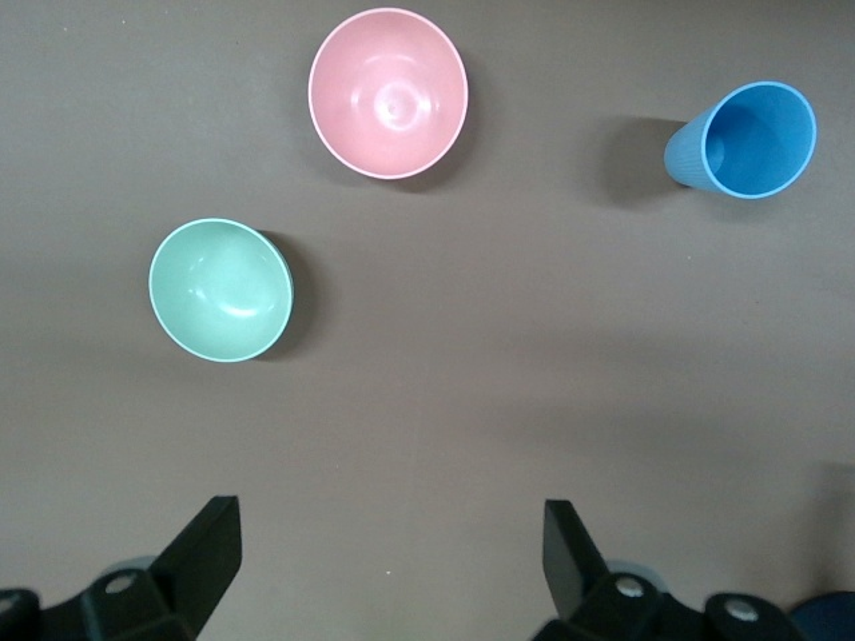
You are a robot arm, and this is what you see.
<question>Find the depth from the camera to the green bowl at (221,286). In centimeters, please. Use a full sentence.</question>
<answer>The distance between the lens and the green bowl at (221,286) is 52.5cm.</answer>
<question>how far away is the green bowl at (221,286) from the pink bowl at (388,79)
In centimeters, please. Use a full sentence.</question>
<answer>Taking depth into account, the pink bowl at (388,79) and the green bowl at (221,286) are 26.0cm apart.</answer>
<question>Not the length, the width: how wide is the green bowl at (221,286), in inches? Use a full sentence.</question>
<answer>The breadth of the green bowl at (221,286) is about 5.1in.</answer>
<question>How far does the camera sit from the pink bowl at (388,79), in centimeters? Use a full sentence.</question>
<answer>The range from the camera to the pink bowl at (388,79) is 46.8cm.</answer>
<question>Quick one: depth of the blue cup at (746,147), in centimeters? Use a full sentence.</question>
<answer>The blue cup at (746,147) lies at roughly 44.5cm from the camera.</answer>
